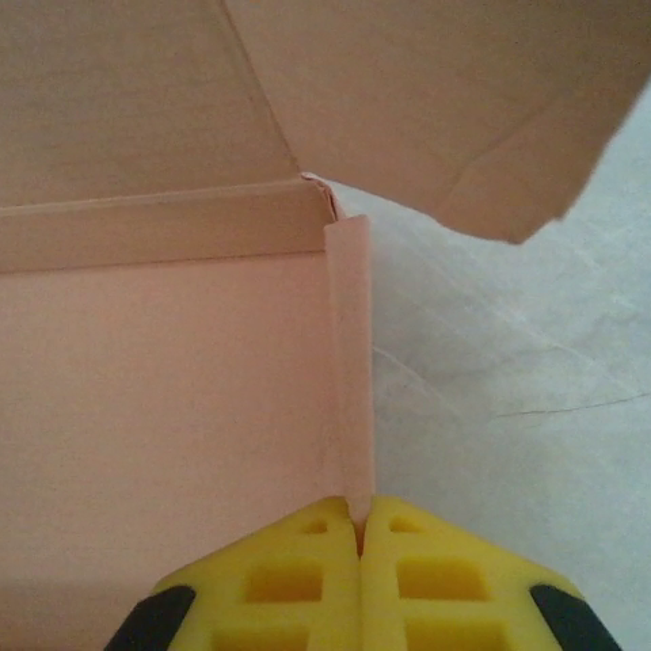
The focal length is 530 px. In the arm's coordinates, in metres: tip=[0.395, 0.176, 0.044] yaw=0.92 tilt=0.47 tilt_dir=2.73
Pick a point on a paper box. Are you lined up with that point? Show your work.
Paper box: at (130, 412)
Where the gripper would land: (375, 479)
Gap right in the picture ~ -0.057 m
Gap up in the picture ~ 0.016 m
Picture right, in the arm's axes = (cos(yaw), sin(yaw)) = (cos(0.92), sin(0.92)) = (0.606, 0.796)
Picture up, in the arm's axes = (-sin(yaw), cos(yaw)) = (-0.796, 0.606)
Move = gap right * picture right + gap up * picture up = -0.057 * (0.606, 0.796) + 0.016 * (-0.796, 0.606) = (-0.047, -0.036) m
New position = tip + move = (0.395, 0.176) + (-0.047, -0.036) = (0.348, 0.140) m
Distance to move = sqrt((-0.047)**2 + (-0.036)**2) = 0.059 m
Lined up (within 0.02 m)? 0.059 >= 0.02, so no
